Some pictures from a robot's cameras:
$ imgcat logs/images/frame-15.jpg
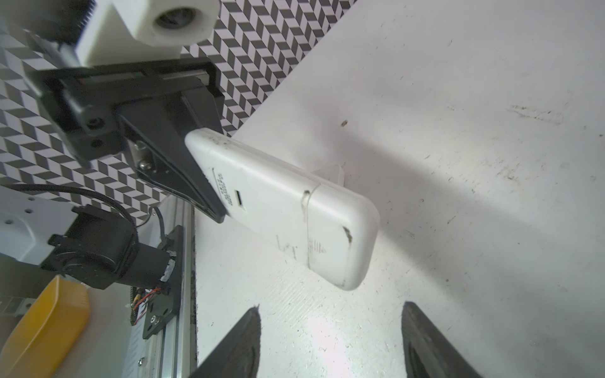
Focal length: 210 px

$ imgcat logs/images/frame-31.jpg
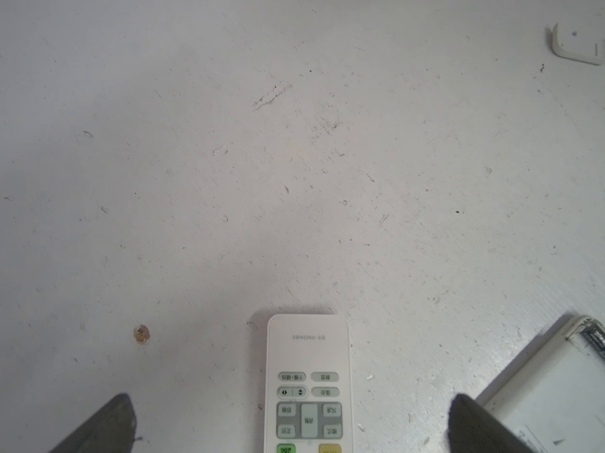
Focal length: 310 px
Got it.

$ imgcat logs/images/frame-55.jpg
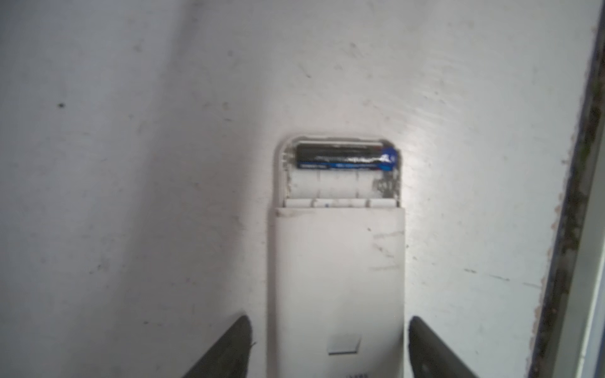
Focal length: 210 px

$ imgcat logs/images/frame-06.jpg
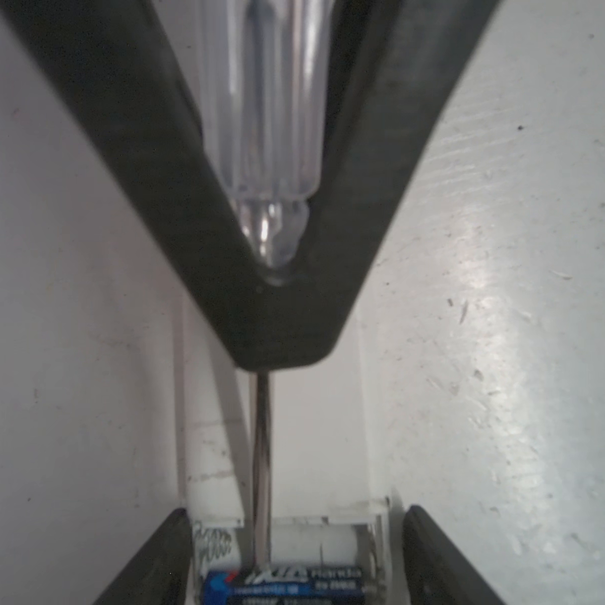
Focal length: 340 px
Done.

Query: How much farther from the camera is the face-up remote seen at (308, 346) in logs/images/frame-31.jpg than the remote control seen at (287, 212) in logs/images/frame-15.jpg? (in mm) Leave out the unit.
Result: 99
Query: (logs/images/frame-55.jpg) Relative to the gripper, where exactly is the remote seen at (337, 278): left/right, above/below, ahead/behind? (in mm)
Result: right 6; up 26; forward 2
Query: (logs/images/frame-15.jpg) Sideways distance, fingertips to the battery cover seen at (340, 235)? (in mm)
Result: right 9
